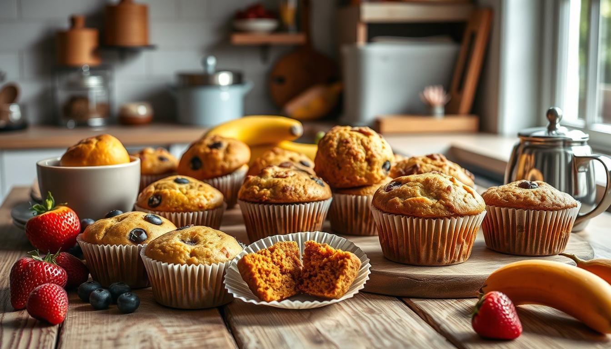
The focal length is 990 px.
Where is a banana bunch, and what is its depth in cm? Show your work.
Position in the image: (266, 134)
Endpoints: (211, 128), (317, 147)
Size in pixels = √((317 - 211)² + (147 - 128)²) = 108 px
True size ≈ 10.6 cm
Distance = focal length · true size / size in pixels = 990 · 10.6 / 108 = 97.2 cm
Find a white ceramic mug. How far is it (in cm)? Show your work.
Position in the image: (91, 186)
Endpoints: (38, 181), (137, 191)
Size in pixels = √((137 - 38)² + (191 - 181)²) = 100 px
True size ≈ 8.0 cm
Distance = focal length · true size / size in pixels = 990 · 8.0 / 100 = 79.2 cm
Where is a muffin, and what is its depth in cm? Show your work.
Position in the image: (428, 219)
Endpoints: (374, 217), (481, 220)
Size in pixels = √((481 - 374)² + (220 - 217)²) = 107 px
True size ≈ 7.8 cm
Distance = focal length · true size / size in pixels = 990 · 7.8 / 107 = 72.2 cm
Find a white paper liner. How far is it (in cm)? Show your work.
Position in the image: (298, 299)
Endpoints: (225, 281), (368, 261)
Size in pixels = √((368 - 225)² + (281 - 261)²) = 144 px
True size ≈ 9.8 cm
Distance = focal length · true size / size in pixels = 990 · 9.8 / 144 = 67.4 cm
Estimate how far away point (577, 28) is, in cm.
129.9
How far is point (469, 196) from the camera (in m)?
0.725
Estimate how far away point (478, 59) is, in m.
1.431
